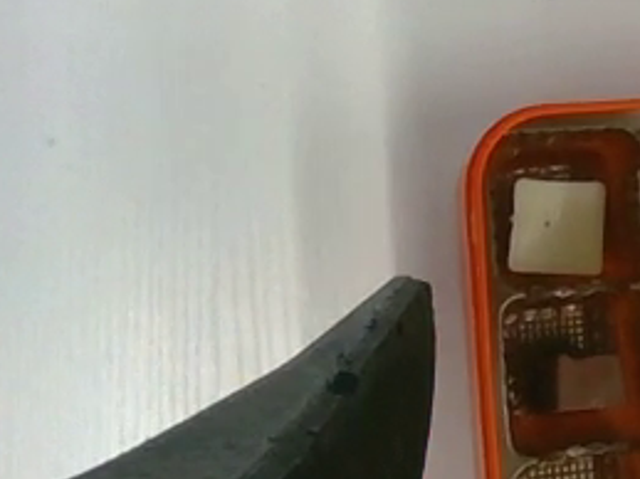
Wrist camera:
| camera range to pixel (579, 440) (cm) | 29.5 |
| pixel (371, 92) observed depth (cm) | 32.7 |
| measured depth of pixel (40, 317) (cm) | 33.2 |
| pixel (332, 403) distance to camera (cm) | 10.0 |
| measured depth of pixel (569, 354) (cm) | 29.7 |
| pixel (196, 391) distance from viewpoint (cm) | 32.8 |
